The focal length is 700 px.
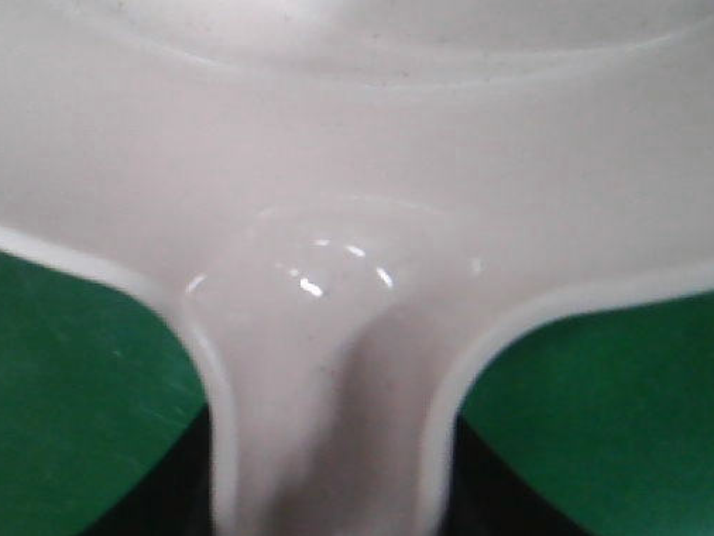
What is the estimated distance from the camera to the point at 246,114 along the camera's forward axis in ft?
0.42

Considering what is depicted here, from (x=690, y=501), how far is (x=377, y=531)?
0.402 ft

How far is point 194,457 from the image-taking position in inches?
3.76

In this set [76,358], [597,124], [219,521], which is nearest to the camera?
[219,521]

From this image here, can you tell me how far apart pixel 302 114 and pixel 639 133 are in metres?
0.06

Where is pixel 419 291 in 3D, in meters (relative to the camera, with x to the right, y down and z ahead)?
(0.010, 0.004, 0.110)

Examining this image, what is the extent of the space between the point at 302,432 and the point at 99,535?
31 mm

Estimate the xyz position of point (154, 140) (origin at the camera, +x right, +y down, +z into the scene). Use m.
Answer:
(-0.035, -0.022, 0.117)

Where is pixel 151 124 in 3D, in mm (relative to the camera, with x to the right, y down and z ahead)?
(-36, -25, 119)

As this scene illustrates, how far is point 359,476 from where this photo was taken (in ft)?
0.32

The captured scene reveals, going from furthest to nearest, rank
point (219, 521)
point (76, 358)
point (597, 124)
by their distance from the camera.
point (76, 358) > point (597, 124) > point (219, 521)

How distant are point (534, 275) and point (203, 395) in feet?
0.30

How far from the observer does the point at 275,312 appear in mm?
107

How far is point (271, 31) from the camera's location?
13.5cm

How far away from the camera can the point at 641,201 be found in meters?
0.11

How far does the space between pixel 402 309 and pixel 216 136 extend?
46 mm

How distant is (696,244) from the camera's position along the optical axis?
121 mm

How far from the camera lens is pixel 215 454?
96mm

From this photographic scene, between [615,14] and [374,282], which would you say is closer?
[374,282]

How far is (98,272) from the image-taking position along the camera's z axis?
11.1cm

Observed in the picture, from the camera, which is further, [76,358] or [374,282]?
[76,358]

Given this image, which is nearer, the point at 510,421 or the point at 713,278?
the point at 713,278

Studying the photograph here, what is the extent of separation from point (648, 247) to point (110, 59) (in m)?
0.10
